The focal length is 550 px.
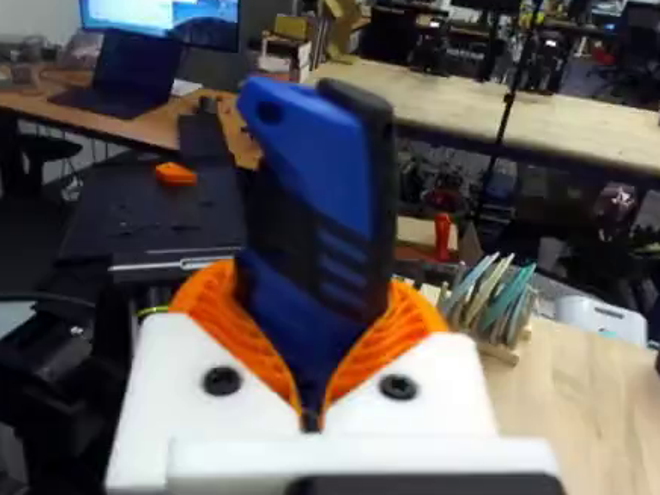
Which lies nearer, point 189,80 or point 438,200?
point 189,80

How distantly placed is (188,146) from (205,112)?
35.2 cm

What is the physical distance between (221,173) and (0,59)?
1.633m

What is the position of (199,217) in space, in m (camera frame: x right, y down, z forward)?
(-0.224, -0.052, 0.934)

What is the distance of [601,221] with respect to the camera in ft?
8.321

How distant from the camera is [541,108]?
244.7 centimetres

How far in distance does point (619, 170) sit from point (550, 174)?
0.852 m

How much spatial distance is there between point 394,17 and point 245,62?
221.3 cm

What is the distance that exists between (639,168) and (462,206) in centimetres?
82.6

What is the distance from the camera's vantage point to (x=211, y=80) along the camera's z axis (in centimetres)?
214.9

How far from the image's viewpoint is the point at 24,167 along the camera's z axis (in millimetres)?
2218

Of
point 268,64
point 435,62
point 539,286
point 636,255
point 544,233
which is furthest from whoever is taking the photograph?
point 435,62

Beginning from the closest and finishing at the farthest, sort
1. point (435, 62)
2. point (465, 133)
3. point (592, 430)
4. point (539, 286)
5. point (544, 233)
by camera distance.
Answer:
point (592, 430) → point (539, 286) → point (465, 133) → point (544, 233) → point (435, 62)

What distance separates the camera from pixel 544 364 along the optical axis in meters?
0.727

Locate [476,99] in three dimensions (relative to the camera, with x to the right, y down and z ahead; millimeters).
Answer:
(650, -665, 2506)

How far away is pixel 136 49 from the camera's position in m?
1.949

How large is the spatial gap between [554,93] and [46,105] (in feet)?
7.372

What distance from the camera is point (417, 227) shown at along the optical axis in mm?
1265

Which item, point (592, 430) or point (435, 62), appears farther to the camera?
point (435, 62)

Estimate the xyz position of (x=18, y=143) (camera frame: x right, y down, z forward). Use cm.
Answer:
(-112.2, -37.7, 192.3)

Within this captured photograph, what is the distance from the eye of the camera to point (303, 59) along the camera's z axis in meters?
2.490

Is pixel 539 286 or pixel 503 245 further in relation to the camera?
pixel 503 245

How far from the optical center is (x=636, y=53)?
198.48 inches
